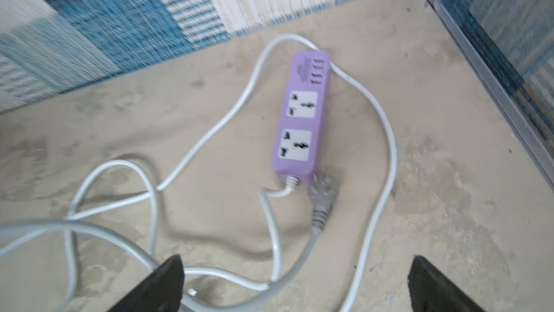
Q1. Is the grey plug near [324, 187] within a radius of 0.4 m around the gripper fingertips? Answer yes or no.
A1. Yes.

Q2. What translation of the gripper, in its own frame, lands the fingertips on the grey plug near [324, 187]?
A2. 0.030 m right, 0.076 m down and 0.155 m forward.

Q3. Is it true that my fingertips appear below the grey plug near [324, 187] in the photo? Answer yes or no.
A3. Yes.

